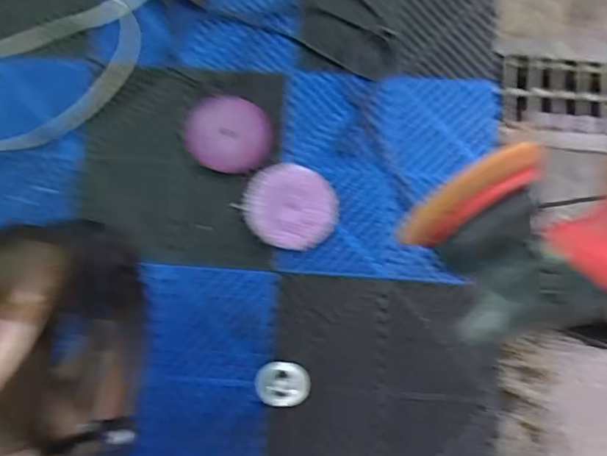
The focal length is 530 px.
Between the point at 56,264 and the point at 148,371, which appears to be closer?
the point at 56,264

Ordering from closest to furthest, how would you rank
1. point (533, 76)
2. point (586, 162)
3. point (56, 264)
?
point (56, 264) < point (586, 162) < point (533, 76)

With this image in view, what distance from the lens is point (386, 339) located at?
95.1 cm

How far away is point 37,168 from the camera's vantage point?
1.02m

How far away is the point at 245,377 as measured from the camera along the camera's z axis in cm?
93.1

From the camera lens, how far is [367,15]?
3.460ft

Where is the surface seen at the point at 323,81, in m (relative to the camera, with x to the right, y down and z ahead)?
(0.040, -0.287, 1.043)

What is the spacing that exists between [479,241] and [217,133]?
673 millimetres

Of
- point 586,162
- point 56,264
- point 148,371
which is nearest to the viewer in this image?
point 56,264

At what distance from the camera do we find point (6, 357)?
23.61 inches

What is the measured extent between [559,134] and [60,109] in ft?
3.17

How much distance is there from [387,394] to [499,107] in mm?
585

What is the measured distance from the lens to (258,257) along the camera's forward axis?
97.1cm

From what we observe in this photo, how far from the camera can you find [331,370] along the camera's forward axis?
92.7 centimetres

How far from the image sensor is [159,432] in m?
0.88

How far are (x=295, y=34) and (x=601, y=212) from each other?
0.76 meters

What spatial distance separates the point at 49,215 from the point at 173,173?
24.3 centimetres

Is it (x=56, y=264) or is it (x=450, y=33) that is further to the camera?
(x=450, y=33)

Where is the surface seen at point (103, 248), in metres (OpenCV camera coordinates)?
(-0.251, 0.026, 0.668)

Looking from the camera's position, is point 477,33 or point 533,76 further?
point 533,76

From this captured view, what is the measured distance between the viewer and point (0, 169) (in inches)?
39.70

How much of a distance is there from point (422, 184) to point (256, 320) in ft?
1.31

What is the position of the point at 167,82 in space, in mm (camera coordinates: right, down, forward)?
(-266, -285, 1048)
